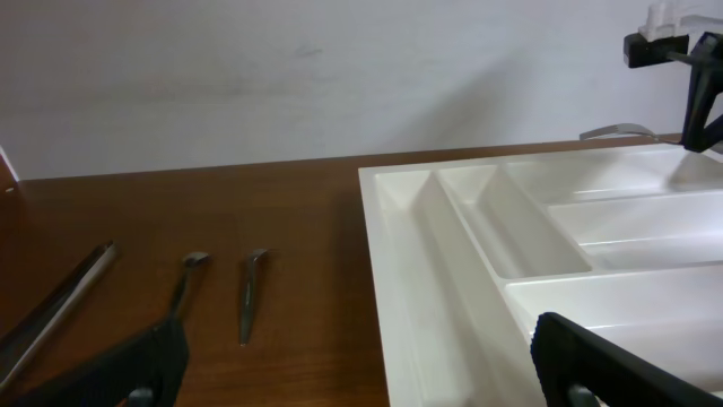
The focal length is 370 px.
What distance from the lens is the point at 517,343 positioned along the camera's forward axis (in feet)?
0.773

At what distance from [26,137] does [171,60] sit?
0.891 feet

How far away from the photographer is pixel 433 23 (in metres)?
0.530

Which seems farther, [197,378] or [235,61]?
[235,61]

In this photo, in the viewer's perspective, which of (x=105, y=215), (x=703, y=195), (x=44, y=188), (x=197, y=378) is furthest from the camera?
(x=44, y=188)

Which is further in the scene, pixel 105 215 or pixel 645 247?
pixel 105 215

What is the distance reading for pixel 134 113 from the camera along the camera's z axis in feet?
1.846

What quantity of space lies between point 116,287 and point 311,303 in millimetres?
202

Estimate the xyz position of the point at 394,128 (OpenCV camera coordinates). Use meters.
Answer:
(0.052, -0.124, 0.600)

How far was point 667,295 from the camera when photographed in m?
0.280

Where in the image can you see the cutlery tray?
[395, 260]

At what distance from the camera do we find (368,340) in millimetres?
294

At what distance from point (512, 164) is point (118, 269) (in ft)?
1.533

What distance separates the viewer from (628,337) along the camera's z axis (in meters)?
0.280

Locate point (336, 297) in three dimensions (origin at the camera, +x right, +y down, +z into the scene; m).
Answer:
(-0.025, 0.086, 0.337)

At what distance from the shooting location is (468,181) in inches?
17.90

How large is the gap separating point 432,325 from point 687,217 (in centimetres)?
30.3

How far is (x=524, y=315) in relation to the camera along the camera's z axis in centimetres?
28.0
